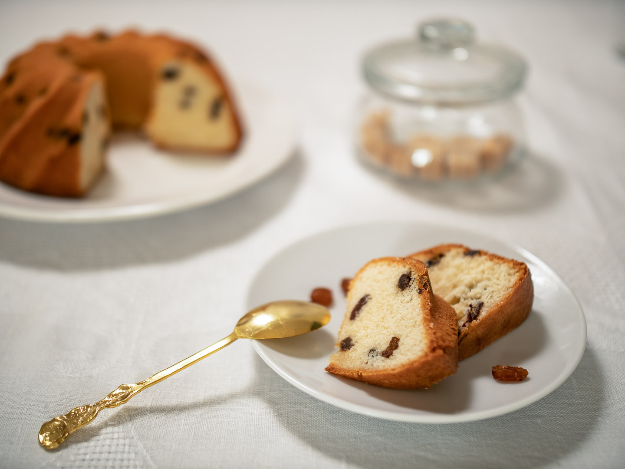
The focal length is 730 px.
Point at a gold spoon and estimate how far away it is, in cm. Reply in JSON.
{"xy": [246, 328], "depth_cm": 34.1}
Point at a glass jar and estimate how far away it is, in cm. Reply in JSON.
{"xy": [442, 106], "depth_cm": 48.2}
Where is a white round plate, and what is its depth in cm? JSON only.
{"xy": [472, 375], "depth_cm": 32.4}
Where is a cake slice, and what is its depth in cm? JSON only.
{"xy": [396, 328], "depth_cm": 32.5}
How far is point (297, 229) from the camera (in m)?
0.474
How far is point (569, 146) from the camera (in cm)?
57.2
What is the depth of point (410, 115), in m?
0.542
